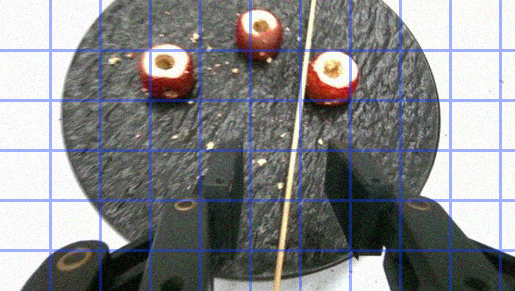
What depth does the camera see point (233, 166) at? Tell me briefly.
I'd estimate 8.2 cm.
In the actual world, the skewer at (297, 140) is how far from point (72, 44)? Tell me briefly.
About 16.5 cm.
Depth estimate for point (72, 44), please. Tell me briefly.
About 17.8 cm.
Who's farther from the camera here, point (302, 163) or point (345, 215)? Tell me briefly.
Point (302, 163), I'd say.
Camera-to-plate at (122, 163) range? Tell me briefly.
Somewhere near 13.2 cm.
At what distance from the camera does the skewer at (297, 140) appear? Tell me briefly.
Depth: 14.8 cm.
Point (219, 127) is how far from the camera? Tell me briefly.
Point (219, 127) sits about 15.0 cm away.
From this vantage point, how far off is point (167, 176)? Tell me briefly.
13.4 cm from the camera.
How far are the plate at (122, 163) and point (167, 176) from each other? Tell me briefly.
Close to 2.3 cm.
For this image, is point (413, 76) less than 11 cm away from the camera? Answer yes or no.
No.
